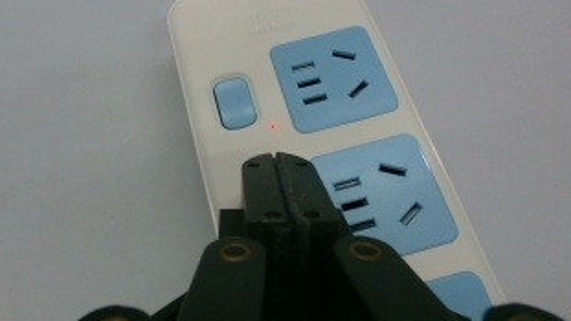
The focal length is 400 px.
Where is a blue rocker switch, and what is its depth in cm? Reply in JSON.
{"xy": [234, 103], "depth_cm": 12.8}
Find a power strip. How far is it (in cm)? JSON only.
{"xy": [313, 114], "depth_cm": 12.4}
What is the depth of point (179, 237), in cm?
14.3
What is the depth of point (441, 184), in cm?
11.4
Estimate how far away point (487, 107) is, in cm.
15.5
